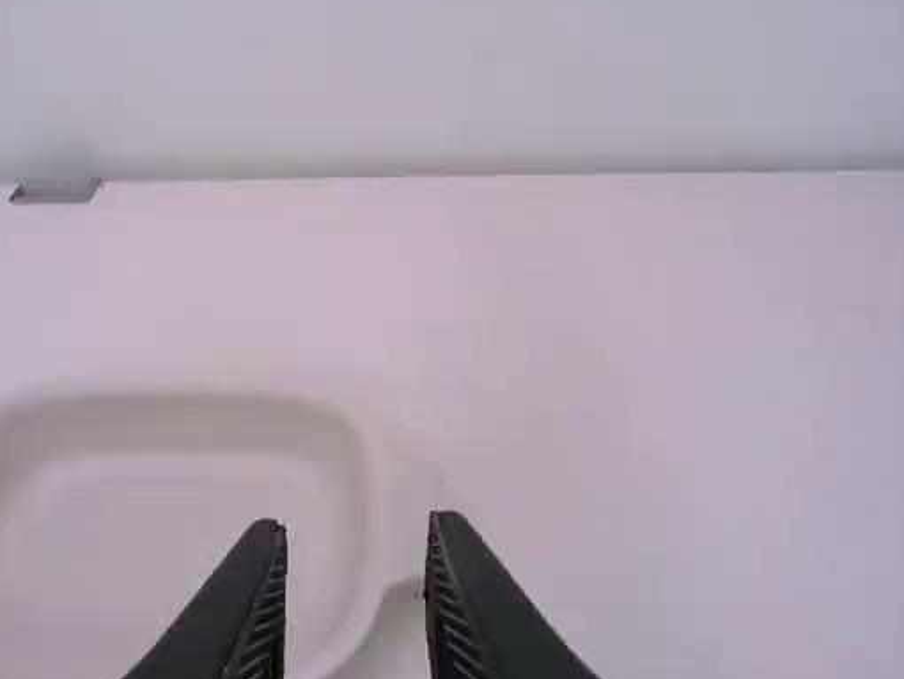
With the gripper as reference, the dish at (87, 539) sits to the left.
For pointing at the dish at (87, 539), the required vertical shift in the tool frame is down.
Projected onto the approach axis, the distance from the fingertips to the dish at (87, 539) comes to 0.15 m.
